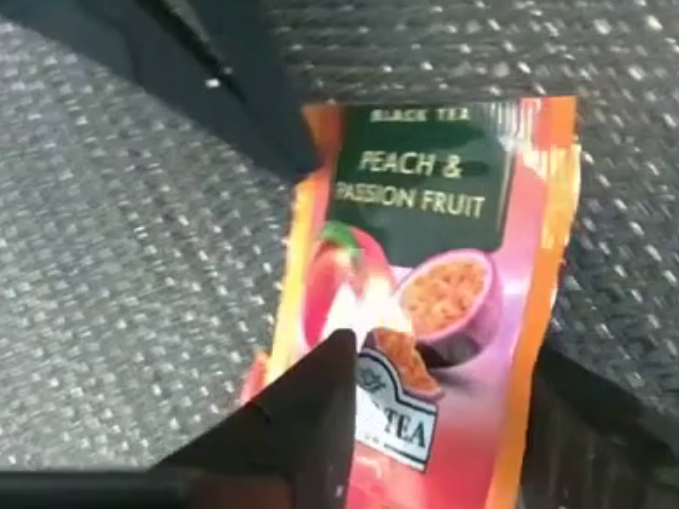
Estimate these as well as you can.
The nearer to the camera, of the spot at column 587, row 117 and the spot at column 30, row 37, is the spot at column 587, row 117.
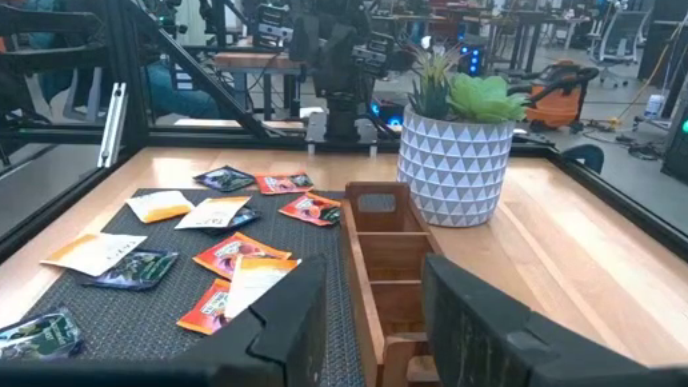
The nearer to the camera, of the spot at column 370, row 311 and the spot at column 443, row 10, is the spot at column 370, row 311.
